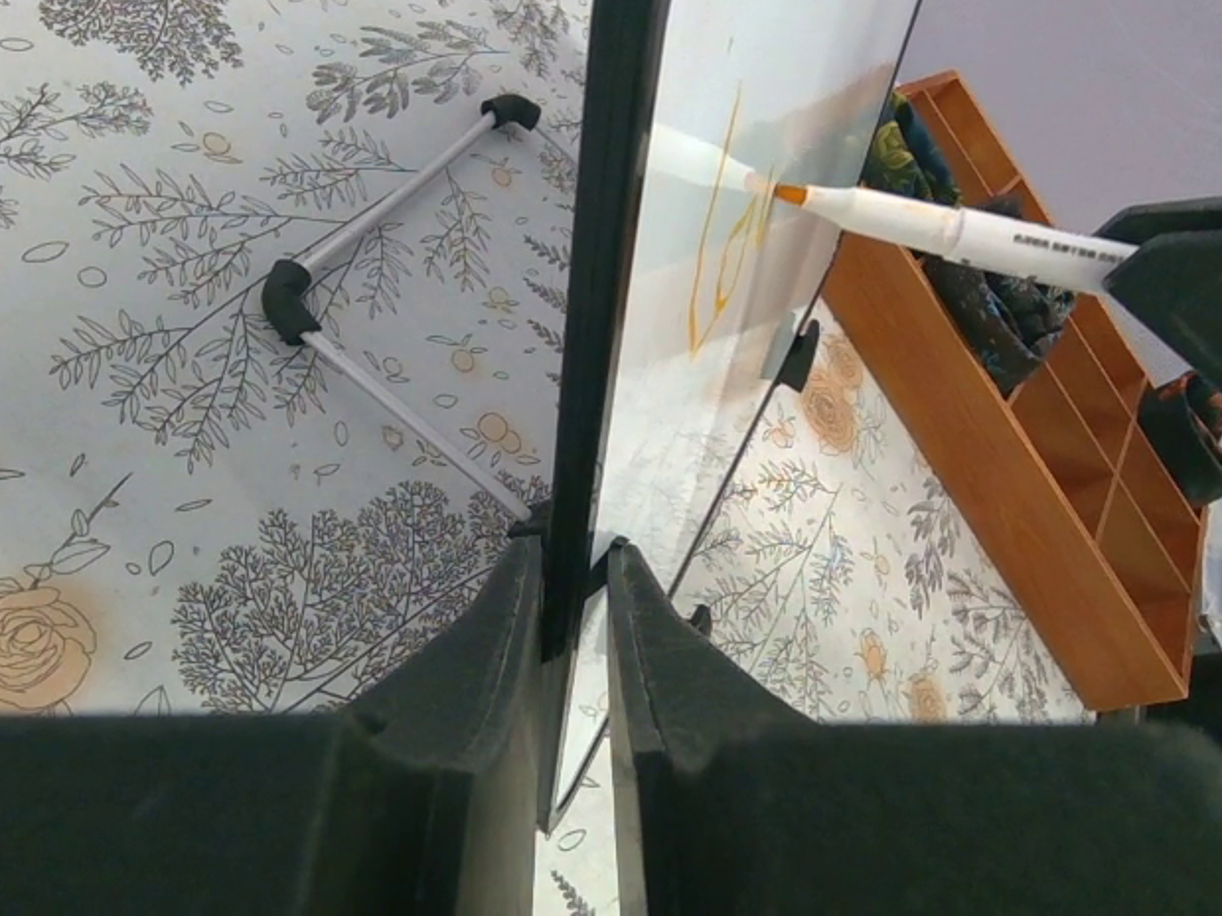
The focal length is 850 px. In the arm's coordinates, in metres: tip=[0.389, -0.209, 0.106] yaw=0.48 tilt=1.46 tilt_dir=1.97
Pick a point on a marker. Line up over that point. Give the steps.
Marker: pixel (958, 231)
Spot straight below the gripper: (580, 558)
Gap right in the image ≈ 0.043 m
Gap up in the image ≈ 0.057 m
Image right, in the arm's axes = (cos(yaw), sin(yaw)) = (cos(0.48), sin(0.48)) = (0.887, 0.462)
Image up, in the arm's axes = (-sin(yaw), cos(yaw)) = (-0.462, 0.887)
Move = gap right · image right + gap up · image up = 0.043 · (0.887, 0.462) + 0.057 · (-0.462, 0.887) = (0.012, 0.070) m
Target = tip + move = (0.389, -0.209) + (0.012, 0.070) = (0.401, -0.139) m
Length of the move = √(0.012² + 0.070²) = 0.071 m
Lined up to begin with (within 0.02 m)? 0.071 ≥ 0.02, so no
